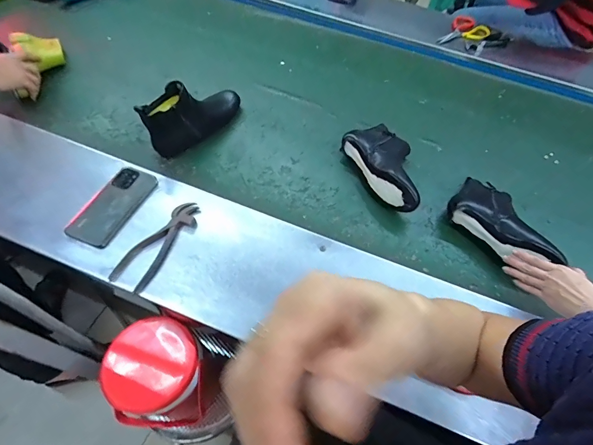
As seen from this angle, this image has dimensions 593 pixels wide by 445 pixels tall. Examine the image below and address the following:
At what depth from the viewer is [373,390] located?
121 millimetres

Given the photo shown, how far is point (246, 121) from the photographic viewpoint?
878mm

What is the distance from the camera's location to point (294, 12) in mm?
1114

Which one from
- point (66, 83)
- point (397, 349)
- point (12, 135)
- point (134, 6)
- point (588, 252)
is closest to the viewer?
point (397, 349)

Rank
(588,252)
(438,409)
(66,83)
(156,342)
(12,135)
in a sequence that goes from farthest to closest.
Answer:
(66,83) > (12,135) > (588,252) > (156,342) > (438,409)

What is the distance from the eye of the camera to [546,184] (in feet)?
2.741

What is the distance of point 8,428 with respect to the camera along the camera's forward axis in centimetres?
117.5

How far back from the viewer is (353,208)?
0.734m

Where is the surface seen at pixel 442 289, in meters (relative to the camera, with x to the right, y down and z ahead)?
(0.271, 0.123, 0.612)

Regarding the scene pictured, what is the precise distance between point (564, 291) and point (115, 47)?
48.14 inches

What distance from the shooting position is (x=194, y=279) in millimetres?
628

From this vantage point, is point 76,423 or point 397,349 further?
point 76,423

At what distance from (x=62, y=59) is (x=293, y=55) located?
60.5 centimetres

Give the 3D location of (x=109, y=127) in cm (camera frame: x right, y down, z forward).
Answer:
(-43.5, -22.2, 85.7)

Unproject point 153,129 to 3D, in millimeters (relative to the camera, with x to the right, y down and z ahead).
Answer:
(-287, -188, 731)

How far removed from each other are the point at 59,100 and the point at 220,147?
1.406 feet

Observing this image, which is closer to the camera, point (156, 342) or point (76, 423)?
point (156, 342)

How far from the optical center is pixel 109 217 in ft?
2.222

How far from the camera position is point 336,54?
1.041 meters

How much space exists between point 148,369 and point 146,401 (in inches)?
1.85

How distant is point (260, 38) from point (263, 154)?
0.490 metres

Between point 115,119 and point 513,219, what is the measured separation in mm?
921

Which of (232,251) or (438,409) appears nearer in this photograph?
(438,409)
